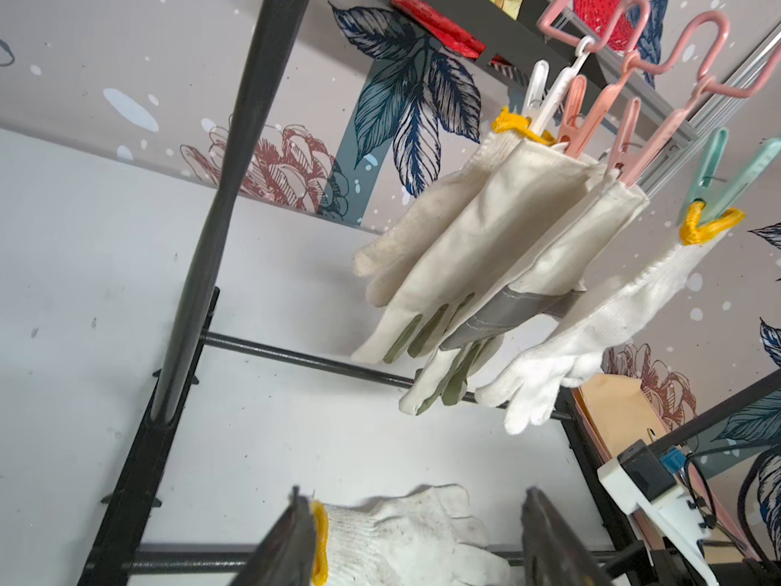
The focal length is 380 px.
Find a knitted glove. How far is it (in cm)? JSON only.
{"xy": [616, 309], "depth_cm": 25.0}
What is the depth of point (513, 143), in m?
0.290
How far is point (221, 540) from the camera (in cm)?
29.8
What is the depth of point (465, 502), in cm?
43.4
